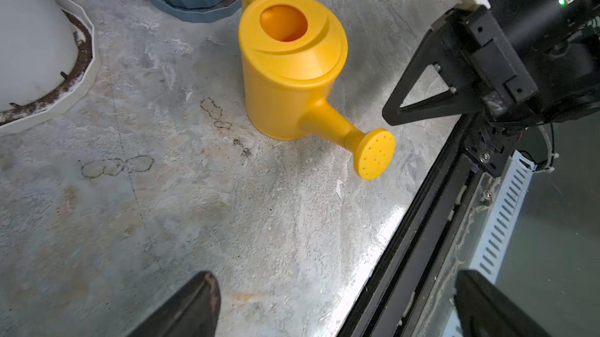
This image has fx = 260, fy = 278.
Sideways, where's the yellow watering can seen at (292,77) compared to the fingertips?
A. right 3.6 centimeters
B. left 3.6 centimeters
B
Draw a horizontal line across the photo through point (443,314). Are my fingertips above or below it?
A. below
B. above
B
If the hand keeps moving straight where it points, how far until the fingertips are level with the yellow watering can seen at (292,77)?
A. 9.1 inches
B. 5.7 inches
B
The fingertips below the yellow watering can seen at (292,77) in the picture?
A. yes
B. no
A
